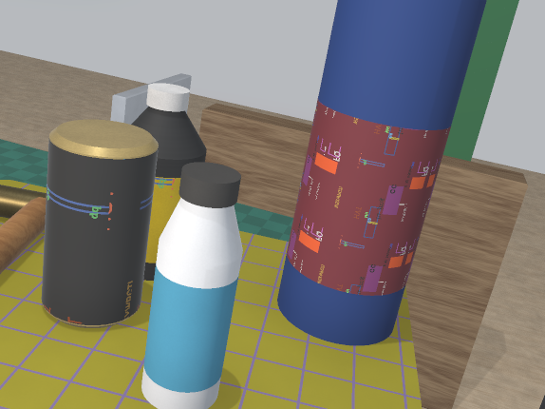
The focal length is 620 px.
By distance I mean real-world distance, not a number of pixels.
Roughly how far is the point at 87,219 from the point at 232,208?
10.1cm

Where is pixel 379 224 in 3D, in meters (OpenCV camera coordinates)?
(0.067, 0.013, 0.397)

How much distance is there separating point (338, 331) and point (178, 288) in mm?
155

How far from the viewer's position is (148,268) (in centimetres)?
45.7

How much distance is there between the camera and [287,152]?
173.7 centimetres

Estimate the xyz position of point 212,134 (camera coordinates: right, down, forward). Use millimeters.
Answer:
(-174, -201, 1779)

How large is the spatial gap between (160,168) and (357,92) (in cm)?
14.6

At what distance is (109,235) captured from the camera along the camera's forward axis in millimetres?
367

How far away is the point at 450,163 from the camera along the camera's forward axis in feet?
5.462

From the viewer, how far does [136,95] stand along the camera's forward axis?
2106 mm

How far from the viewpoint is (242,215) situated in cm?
61.0

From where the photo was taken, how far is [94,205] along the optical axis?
35.7 centimetres

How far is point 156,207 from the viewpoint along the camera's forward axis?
0.439 m

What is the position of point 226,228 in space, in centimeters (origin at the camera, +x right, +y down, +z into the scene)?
(-2.3, 1.2, 30.8)

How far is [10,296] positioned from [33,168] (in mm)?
248

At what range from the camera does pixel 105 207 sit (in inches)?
14.15

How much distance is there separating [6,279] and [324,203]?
0.228 m
